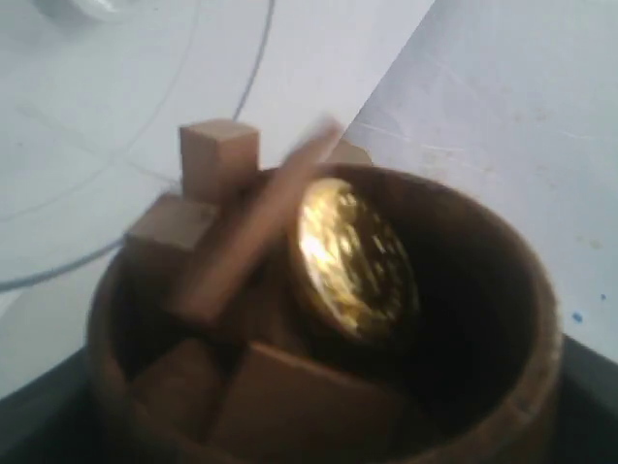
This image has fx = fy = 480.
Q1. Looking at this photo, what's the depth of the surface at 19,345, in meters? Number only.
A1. 0.288

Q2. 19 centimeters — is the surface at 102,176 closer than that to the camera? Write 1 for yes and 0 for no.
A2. 0

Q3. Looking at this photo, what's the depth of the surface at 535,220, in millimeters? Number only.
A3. 571

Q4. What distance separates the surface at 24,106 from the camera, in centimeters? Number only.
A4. 22.0

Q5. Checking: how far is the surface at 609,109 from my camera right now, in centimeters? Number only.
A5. 60.3

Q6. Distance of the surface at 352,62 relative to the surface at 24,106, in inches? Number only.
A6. 14.7

